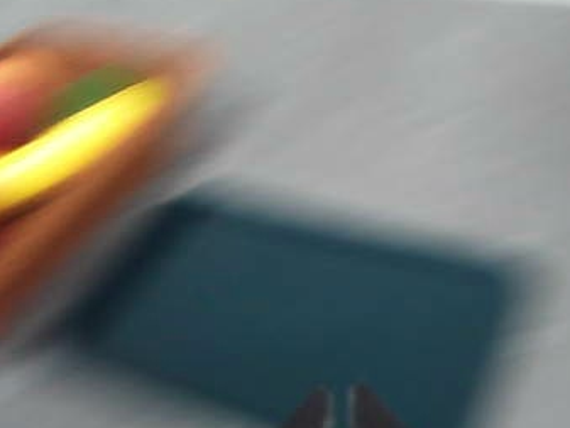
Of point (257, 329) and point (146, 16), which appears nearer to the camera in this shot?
point (257, 329)

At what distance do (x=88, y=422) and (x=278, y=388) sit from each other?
107 millimetres

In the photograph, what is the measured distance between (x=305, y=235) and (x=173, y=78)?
0.158 meters

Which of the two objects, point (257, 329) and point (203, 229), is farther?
point (203, 229)

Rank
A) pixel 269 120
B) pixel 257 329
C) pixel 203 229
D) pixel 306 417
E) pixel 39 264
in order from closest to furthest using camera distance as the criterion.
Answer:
1. pixel 306 417
2. pixel 257 329
3. pixel 39 264
4. pixel 203 229
5. pixel 269 120

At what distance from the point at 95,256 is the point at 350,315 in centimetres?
18.8

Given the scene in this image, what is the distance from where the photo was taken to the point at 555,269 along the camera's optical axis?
462 mm

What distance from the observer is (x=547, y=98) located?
590 mm

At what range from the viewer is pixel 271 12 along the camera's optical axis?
74.8 cm

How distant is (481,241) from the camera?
1.604 feet

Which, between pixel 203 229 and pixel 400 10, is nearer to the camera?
pixel 203 229

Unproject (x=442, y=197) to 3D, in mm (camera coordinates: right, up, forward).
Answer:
(110, 12, 525)

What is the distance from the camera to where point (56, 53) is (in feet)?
2.065

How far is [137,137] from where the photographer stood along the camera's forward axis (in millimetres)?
528

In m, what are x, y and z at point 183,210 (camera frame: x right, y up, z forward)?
(-0.072, 0.002, 0.550)

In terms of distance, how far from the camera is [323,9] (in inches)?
29.02

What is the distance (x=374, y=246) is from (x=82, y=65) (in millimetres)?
285

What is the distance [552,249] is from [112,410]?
28.3cm

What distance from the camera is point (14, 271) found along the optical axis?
0.450 m

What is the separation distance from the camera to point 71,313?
49.3 centimetres

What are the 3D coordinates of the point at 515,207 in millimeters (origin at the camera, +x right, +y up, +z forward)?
(156, 5, 507)

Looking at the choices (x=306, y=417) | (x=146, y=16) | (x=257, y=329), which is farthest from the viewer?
(x=146, y=16)

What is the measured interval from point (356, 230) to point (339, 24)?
0.279 metres
